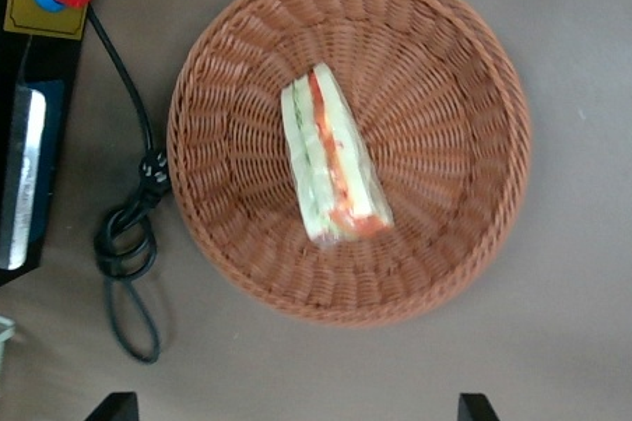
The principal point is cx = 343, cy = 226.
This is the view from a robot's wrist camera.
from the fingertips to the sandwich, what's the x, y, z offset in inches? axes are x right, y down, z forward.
(0.2, -4.0, 9.0)
